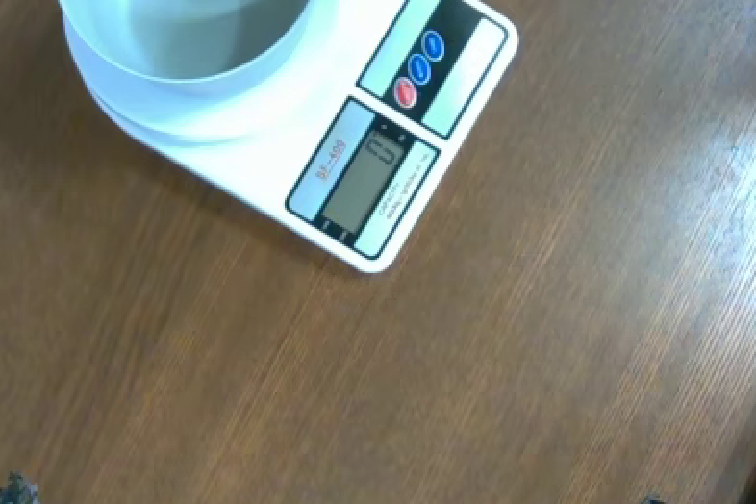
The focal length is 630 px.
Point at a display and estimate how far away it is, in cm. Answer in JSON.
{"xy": [370, 172], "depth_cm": 32.3}
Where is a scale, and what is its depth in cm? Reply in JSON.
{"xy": [327, 143], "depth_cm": 32.1}
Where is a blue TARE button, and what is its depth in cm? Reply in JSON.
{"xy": [435, 45], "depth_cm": 32.5}
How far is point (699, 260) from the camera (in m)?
0.328
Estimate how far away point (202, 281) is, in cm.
34.1
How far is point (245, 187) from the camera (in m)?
0.320
